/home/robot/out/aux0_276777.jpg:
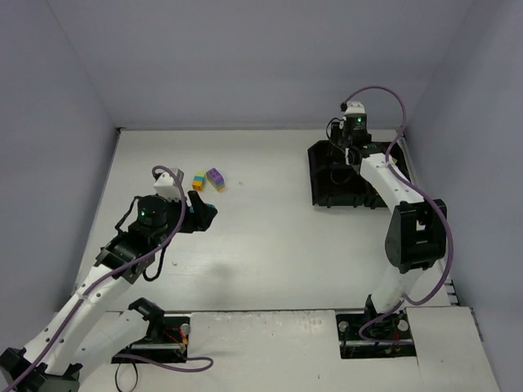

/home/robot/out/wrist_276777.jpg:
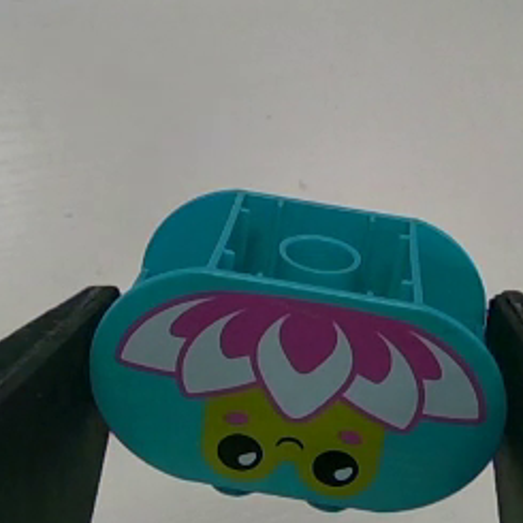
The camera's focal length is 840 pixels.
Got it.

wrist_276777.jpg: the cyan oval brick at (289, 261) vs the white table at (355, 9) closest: The cyan oval brick
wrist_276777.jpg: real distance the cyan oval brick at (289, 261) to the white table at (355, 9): 31.5cm
